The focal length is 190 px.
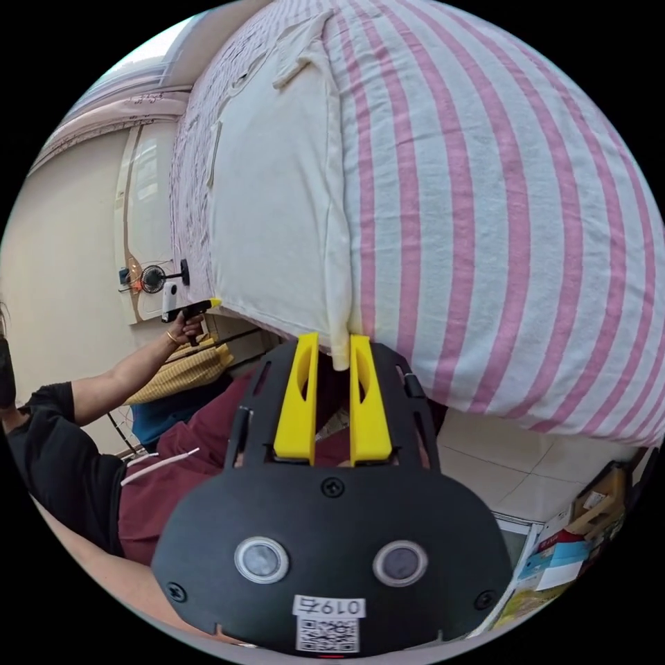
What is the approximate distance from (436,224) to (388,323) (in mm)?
103

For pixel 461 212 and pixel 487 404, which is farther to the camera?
pixel 487 404

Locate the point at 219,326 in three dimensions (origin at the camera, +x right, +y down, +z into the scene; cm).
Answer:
(-102.6, -9.7, 154.2)

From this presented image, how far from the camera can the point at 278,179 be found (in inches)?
9.37

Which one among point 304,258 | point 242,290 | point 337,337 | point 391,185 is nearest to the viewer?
point 391,185

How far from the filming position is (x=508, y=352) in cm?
11.9

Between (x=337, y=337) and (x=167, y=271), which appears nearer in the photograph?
(x=337, y=337)

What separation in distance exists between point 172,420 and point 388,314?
53.06 inches

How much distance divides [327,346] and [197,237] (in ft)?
3.36

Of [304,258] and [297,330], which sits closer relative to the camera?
[304,258]

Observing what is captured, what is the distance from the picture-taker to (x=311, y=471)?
4.9 cm

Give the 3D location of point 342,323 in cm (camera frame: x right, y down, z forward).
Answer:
(0.7, -1.6, 20.8)

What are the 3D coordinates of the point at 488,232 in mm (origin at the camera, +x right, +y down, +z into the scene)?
(115, -79, 106)

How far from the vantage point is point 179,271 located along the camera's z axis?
1.35 metres

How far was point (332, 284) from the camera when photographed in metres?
0.20

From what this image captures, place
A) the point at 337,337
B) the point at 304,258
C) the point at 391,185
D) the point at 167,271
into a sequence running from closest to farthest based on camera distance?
the point at 391,185, the point at 337,337, the point at 304,258, the point at 167,271

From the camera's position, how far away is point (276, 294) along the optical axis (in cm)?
32.3

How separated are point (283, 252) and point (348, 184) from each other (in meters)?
0.15

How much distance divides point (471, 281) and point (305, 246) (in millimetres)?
197

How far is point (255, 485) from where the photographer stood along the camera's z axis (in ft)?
0.14

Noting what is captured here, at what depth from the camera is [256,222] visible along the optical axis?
1.023ft

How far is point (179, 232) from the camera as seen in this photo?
113.0 centimetres

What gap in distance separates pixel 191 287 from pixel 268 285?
1268 millimetres
